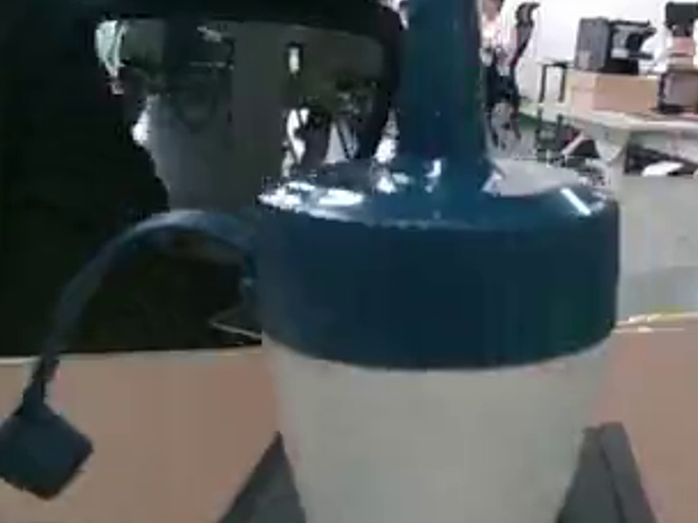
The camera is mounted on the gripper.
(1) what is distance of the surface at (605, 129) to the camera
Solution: ~86.4 inches
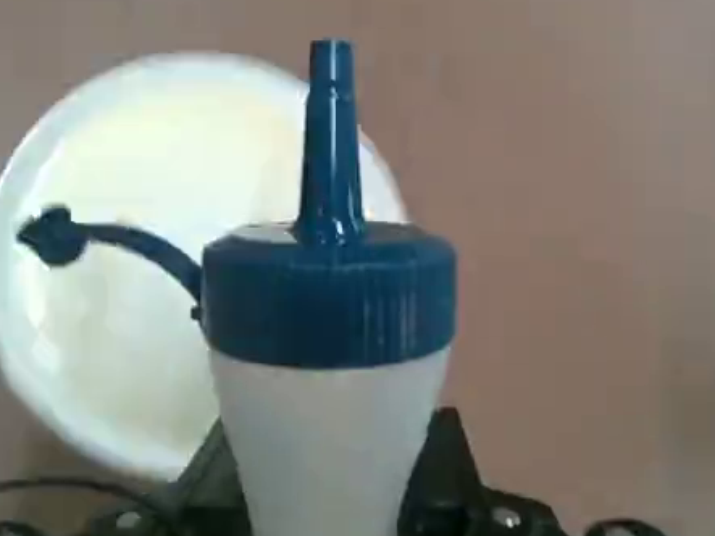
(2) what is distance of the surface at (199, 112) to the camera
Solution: ~11.0 inches
